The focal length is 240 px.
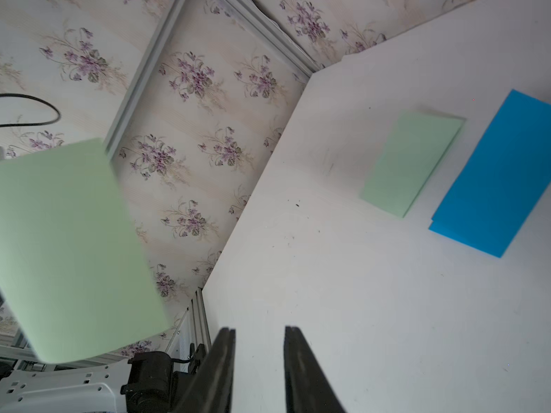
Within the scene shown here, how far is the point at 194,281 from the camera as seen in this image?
0.75 m

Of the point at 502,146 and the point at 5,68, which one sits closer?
the point at 502,146

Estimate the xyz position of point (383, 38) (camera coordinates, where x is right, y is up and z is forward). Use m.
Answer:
(0.223, 0.330, 0.515)

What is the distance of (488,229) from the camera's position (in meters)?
0.22

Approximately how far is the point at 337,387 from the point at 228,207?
54.9 cm

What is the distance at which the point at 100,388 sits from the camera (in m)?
0.37

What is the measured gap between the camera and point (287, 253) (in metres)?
0.44

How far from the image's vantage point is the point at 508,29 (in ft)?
0.95

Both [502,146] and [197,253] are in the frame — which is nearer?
[502,146]

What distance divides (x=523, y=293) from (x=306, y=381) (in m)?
0.22

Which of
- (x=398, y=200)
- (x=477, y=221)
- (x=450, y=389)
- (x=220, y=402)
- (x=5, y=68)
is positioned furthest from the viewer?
(x=5, y=68)

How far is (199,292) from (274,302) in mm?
406

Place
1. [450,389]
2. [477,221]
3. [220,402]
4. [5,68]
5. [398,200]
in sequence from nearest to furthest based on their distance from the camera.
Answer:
1. [220,402]
2. [450,389]
3. [477,221]
4. [398,200]
5. [5,68]

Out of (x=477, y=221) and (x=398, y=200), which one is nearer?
(x=477, y=221)

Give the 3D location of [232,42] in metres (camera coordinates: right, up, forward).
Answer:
(-0.120, 0.422, 0.638)

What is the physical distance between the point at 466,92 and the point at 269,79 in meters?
0.52

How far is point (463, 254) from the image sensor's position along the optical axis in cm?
23.3

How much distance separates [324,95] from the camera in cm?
58.3

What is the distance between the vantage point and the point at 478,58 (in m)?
0.30

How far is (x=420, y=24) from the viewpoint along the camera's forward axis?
448 mm

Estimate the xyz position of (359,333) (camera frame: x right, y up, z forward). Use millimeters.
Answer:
(93, -134, 277)

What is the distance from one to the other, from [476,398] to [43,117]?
82.1 centimetres

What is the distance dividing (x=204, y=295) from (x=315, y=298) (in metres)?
0.45
